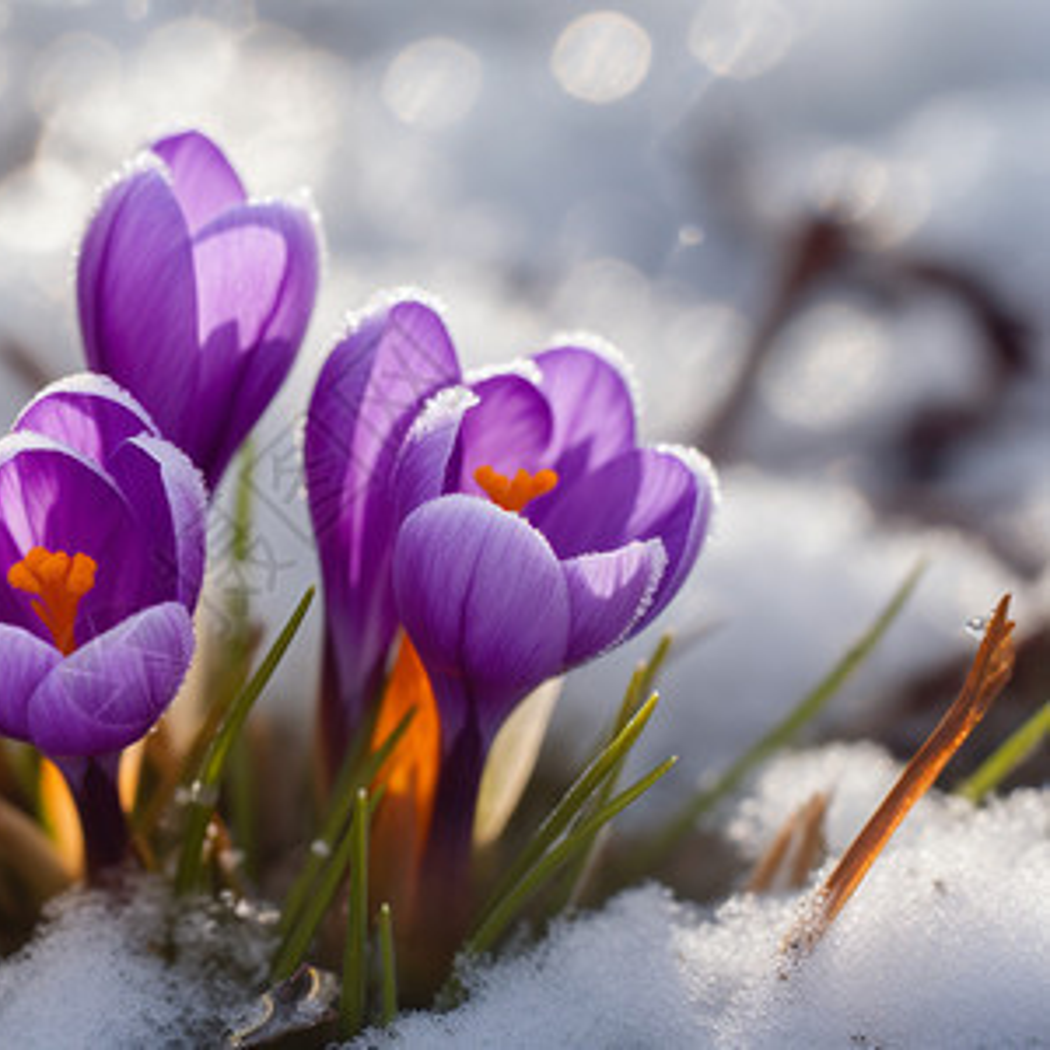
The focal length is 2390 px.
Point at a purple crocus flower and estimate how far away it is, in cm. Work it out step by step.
Pixel: (526, 558)
Edge pixels: (414, 929), (589, 355)
Size in pixels = sqrt((589 - 414)^2 + (929 - 355)^2) = 600 px
Physical size ≈ 7.9 cm
Distance = focal length * physical size / size in pixels = 2390 * 7.9 / 600 = 31.5 cm
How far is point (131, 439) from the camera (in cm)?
29.6
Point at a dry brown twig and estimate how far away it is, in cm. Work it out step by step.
Pixel: (911, 785)
Edge pixels: (785, 971), (1009, 596)
Size in pixels = sqrt((1009 - 785)^2 + (971 - 596)^2) = 437 px
Physical size ≈ 5.7 cm
Distance = focal length * physical size / size in pixels = 2390 * 5.7 / 437 = 31.2 cm
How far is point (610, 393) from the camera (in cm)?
32.9
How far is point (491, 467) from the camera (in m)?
0.327
